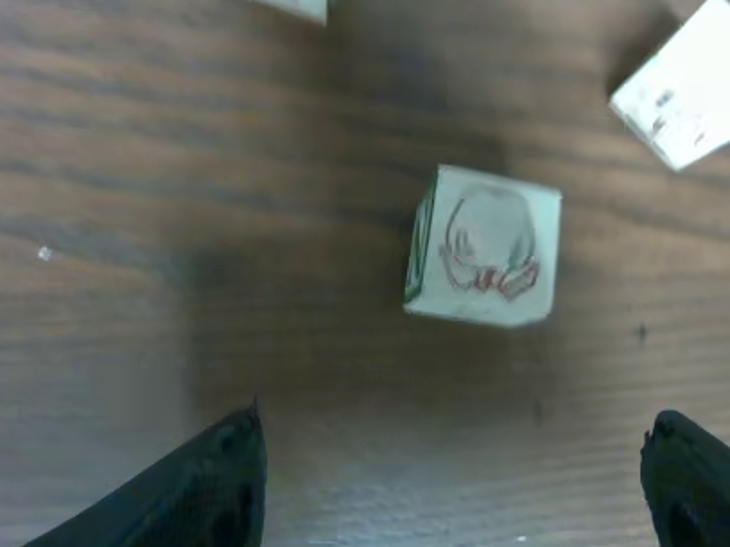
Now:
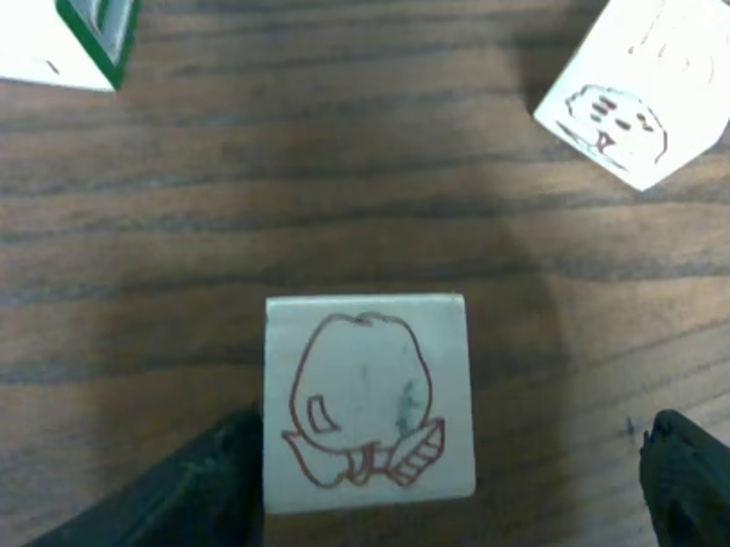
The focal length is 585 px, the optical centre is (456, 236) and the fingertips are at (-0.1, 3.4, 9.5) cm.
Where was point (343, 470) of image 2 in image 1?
[472, 279]
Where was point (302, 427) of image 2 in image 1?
[451, 248]
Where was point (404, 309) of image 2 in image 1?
[524, 190]
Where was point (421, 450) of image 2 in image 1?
[522, 279]
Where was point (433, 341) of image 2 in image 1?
[539, 215]
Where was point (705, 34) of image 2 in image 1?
out of view
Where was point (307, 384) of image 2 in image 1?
[458, 222]
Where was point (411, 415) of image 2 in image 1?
[518, 256]
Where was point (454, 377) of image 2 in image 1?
[548, 240]
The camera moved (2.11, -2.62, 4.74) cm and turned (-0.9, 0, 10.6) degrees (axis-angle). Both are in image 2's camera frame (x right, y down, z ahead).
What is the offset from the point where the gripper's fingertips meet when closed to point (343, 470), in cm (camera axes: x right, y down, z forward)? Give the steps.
Match in image 1: (472, 279)
Lens distortion: small
Without the rotation = (472, 279) rotated by (0.9, 0, -10.6) degrees = (479, 266)
Parallax in y = 266 - 470 = -204 px
Pixels from centre = 266 - 236 = 30 px
Depth = (focal length * move down - pixels from centre * move ahead) / parallax = (585 * (-2.62) - 30 * 4.74) / (-204) = (-1532.7 - 142.2) / (-204) = -1674.9 / (-204) = 8.2 cm
Right of the camera = (x - centre x) * depth / focal length = (343 - 456) * 8.2 / 585 = -1.6 cm
Down from the camera = (y - centre y) * depth / focal length = (470 - 236) * 8.2 / 585 = 3.3 cm
Offset = (right, down, depth) - fingertips = (-1.6, 3.3, 8.2) - (-0.1, 3.4, 9.5) = (-1.5, -0.1, -1.3) cm
Would the fingertips close on that exact spot? yes
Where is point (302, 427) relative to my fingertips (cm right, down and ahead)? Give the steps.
Match in image 1: (451, 248)
Lens distortion: small
Without the rotation = (451, 248) rotated by (0.9, 0, -10.6) degrees = (452, 240)
Parallax in y = 240 - 427 = -187 px
Pixels from centre = 240 - 236 = 4 px
Depth = (focal length * move down - pixels from centre * move ahead) / parallax = (585 * (-2.62) - 4 * 4.74) / (-187) = (-1532.7 - 18.96) / (-187) = -1551.66 / (-187) = 8.3 cm
Right of the camera = (x - centre x) * depth / focal length = (302 - 456) * 8.3 / 585 = -2.2 cm
Down from the camera = (y - centre y) * depth / focal length = (427 - 236) * 8.3 / 585 = 2.7 cm
Offset = (right, down, depth) - fingertips = (-2.2, 2.7, 8.3) - (-0.1, 3.4, 9.5) = (-2.1, -0.7, -1.2) cm
Would the fingertips close on that exact spot? maybe
